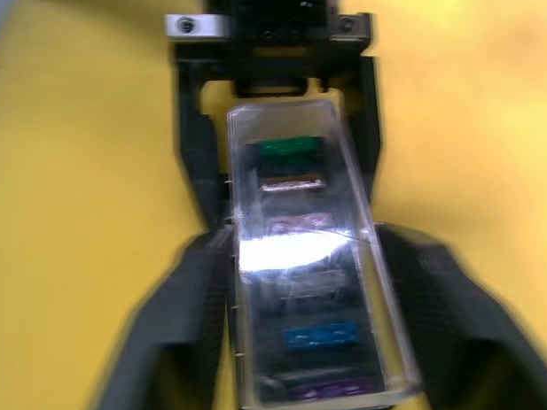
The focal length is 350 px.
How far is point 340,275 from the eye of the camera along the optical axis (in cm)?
9.5

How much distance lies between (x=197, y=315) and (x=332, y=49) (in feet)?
0.35

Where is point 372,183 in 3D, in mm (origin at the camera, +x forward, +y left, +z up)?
(131, -37, 8)

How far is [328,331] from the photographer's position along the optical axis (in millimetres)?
87

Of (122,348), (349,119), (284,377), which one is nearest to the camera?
(122,348)

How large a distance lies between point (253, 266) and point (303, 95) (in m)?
0.09

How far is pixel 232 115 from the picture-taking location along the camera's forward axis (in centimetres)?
12.3

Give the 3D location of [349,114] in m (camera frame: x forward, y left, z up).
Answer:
(0.140, -0.030, 0.036)

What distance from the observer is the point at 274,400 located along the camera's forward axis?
0.260 ft

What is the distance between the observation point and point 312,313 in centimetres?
9.0

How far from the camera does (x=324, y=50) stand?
0.13 m

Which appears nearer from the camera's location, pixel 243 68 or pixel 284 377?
pixel 284 377

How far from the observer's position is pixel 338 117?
12.4 centimetres

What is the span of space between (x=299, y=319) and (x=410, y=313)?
0.089 ft

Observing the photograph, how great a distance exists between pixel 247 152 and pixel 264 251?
0.04 meters

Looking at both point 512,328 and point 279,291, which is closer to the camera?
point 512,328

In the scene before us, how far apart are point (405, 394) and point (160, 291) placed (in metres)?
0.06

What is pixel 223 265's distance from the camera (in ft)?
0.29

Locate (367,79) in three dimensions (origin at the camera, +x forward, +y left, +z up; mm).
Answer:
(134, -36, 49)

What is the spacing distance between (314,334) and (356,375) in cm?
1.3

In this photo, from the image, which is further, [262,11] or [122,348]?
[262,11]

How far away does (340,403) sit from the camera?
77mm

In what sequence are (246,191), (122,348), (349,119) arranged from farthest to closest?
1. (349,119)
2. (246,191)
3. (122,348)
